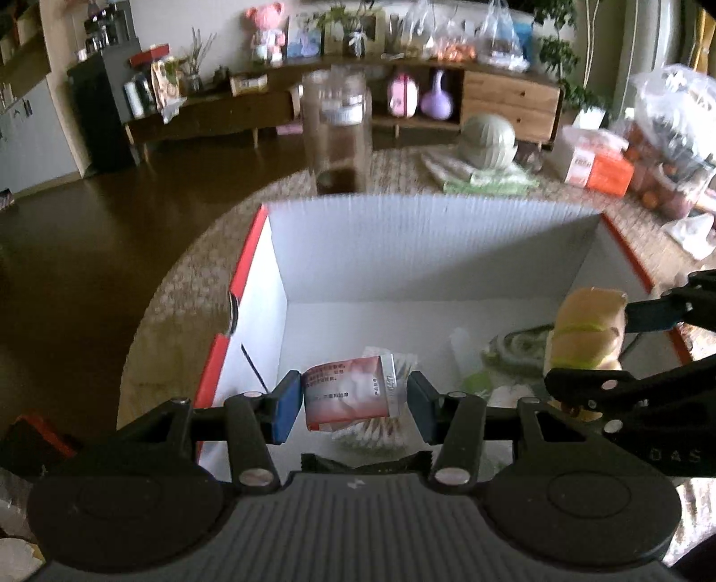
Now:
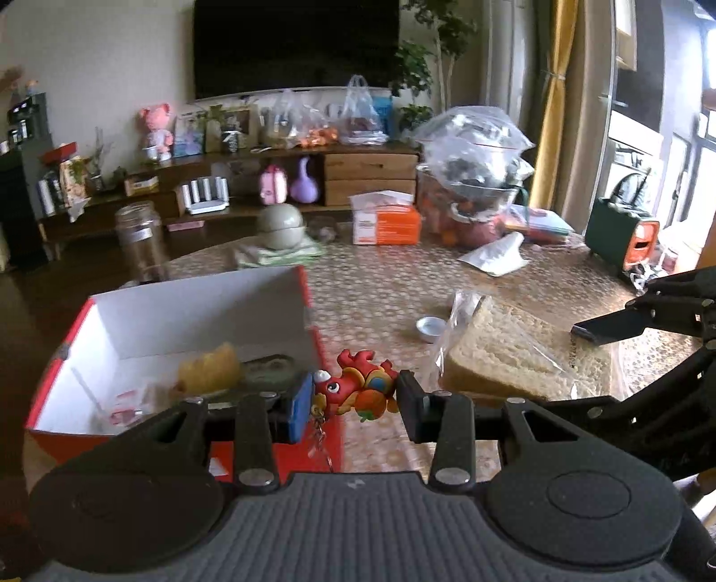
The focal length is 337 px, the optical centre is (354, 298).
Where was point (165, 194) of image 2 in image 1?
[277, 95]
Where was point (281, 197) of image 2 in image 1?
[411, 109]
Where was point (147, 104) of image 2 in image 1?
[253, 4]
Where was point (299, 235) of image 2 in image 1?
[511, 157]
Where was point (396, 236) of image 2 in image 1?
[606, 183]
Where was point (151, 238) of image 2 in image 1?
[358, 126]
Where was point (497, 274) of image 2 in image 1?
[696, 257]
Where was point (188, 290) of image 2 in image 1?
[451, 214]
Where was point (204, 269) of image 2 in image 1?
[388, 178]
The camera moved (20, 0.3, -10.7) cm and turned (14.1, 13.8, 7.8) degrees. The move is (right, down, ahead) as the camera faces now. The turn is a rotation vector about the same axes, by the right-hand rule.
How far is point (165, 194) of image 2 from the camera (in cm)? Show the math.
Match in image 1: (277, 95)
Lens distortion: too large to triangulate
Depth ≈ 160.8 cm
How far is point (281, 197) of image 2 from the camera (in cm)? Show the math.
Match in image 1: (411, 109)
Lens distortion: too large to triangulate
Depth ≈ 173.9 cm
